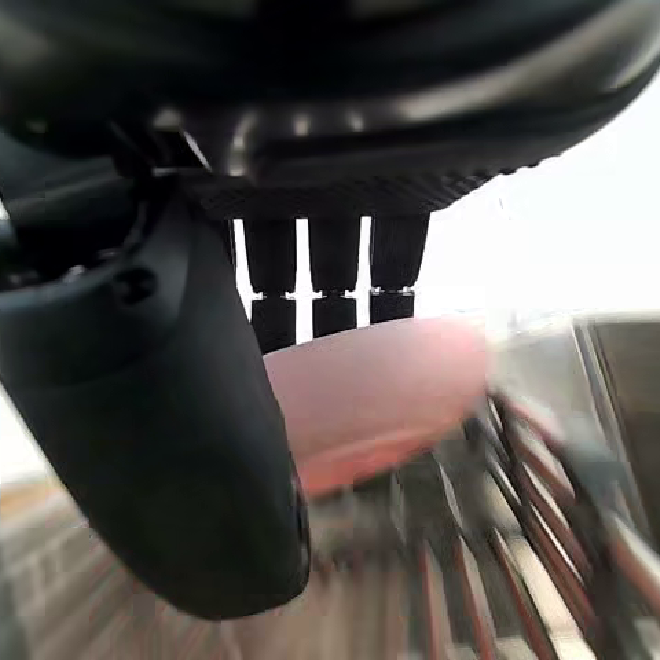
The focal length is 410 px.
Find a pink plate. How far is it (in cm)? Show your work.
Pixel: (387, 393)
Endpoints: (368, 328), (407, 457)
Apparent size = √((407 - 368)² + (457 - 328)²) = 135 px
True size ≈ 3.2 cm
Distance from the camera = focal length · true size / apparent size = 410 · 3.2 / 135 = 9.7 cm
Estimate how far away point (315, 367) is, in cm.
9.8
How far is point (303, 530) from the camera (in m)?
0.079
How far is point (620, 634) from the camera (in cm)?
10.8
